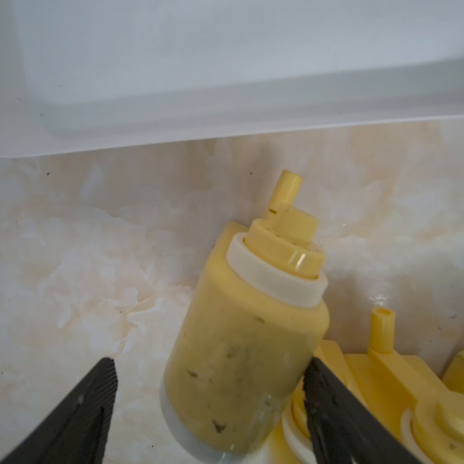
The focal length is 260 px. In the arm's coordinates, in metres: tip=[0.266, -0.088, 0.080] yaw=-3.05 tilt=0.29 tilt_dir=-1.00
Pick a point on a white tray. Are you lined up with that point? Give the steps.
White tray: at (203, 79)
Going straight down, the gripper lands at: (211, 373)
Gap right in the image ≈ -0.012 m
Gap up in the image ≈ 0.112 m
Image right, in the arm's axes = (cos(yaw), sin(yaw)) = (cos(-3.05), sin(-3.05)) = (-0.996, -0.091)
Image up, in the arm's axes = (-sin(yaw), cos(yaw)) = (0.091, -0.996)
Move = gap right × image right + gap up × image up = -0.012 × (-0.996, -0.091) + 0.112 × (0.091, -0.996) = (0.022, -0.110) m
Goal = tip + move = (0.266, -0.088) + (0.022, -0.110) = (0.288, -0.198) m
Length of the move = √(0.022² + (-0.110)²) = 0.112 m
Lined up (within 0.02 m)? 0.112 ≥ 0.02, so no
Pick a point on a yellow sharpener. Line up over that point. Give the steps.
Yellow sharpener: at (244, 330)
Going straight down, the gripper lands at: (211, 373)
Gap right in the image ≈ 0.011 m
Gap up in the image ≈ 0.025 m
Image right, in the arm's axes = (cos(yaw), sin(yaw)) = (cos(-3.05), sin(-3.05)) = (-0.996, -0.091)
Image up, in the arm's axes = (-sin(yaw), cos(yaw)) = (0.091, -0.996)
Move = gap right × image right + gap up × image up = 0.011 × (-0.996, -0.091) + 0.025 × (0.091, -0.996) = (-0.009, -0.026) m
Goal = tip + move = (0.266, -0.088) + (-0.009, -0.026) = (0.257, -0.114) m
Length of the move = √((-0.009)² + (-0.026)²) = 0.028 m
Lined up before the move (within 0.02 m)? 0.028 ≥ 0.02, so no
